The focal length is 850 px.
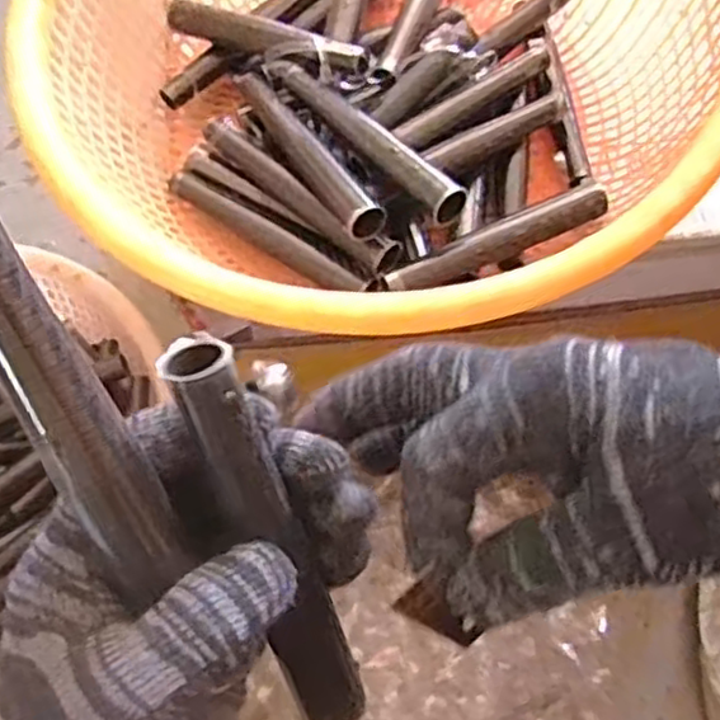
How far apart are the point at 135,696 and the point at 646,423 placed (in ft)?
0.480

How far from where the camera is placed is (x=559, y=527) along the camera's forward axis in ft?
0.749

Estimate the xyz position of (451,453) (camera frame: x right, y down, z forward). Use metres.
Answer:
(0.026, 0.026, 0.236)

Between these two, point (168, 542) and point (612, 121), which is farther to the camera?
point (612, 121)

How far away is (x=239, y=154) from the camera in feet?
1.759

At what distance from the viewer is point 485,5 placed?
620 mm

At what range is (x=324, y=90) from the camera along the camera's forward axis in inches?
20.53

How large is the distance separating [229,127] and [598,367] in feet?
1.216

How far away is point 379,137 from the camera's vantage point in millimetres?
493

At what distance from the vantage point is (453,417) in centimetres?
24.1

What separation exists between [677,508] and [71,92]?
0.422 m

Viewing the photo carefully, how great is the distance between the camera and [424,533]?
0.242 meters

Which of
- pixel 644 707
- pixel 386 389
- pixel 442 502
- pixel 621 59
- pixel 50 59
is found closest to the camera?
pixel 442 502

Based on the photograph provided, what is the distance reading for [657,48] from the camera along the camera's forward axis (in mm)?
531

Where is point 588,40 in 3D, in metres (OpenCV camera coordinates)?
(0.159, -0.222, 0.582)

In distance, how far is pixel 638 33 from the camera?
1.786 feet

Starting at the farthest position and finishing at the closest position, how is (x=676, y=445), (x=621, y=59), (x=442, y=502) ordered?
(x=621, y=59)
(x=442, y=502)
(x=676, y=445)

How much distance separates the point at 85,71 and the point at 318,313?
24.2 centimetres

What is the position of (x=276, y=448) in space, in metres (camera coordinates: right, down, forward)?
(-0.024, 0.026, 0.248)

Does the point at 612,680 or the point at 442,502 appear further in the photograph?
the point at 612,680

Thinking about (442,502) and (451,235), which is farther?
(451,235)

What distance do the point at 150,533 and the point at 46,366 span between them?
0.180ft

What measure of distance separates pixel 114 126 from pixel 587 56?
321 mm
